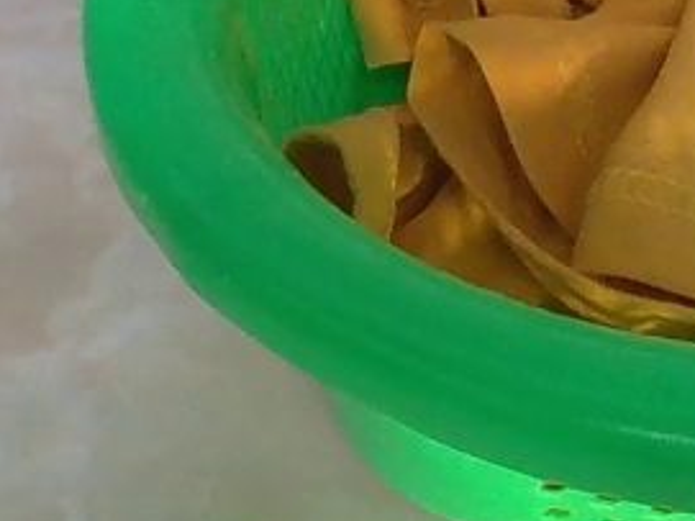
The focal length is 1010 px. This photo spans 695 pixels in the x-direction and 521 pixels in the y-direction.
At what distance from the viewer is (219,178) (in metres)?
0.102

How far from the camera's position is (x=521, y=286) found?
17.7 centimetres

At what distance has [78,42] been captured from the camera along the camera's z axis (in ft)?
0.831

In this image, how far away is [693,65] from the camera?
19.3 centimetres

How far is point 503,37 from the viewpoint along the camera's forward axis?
18.5 centimetres

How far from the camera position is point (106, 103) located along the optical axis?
0.107 m

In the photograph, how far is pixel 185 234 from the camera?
0.329ft

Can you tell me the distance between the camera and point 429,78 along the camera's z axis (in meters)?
0.183

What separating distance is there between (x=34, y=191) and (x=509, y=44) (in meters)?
0.108

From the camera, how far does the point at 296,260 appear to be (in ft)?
0.319

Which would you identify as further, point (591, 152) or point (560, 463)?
point (591, 152)

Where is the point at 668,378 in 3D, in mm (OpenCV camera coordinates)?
(28, 10, 92)

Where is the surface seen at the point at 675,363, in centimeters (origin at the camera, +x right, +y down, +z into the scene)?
(2.9, 0.9, 9.3)

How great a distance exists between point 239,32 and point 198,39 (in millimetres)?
14

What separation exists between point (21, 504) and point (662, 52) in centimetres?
14.6

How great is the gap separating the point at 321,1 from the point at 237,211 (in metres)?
0.095

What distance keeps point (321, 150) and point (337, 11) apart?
0.166ft

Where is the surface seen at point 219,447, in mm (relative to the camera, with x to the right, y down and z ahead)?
(-24, 34, 186)

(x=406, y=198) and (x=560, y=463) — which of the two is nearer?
(x=560, y=463)

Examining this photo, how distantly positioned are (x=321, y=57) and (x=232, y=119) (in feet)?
0.261
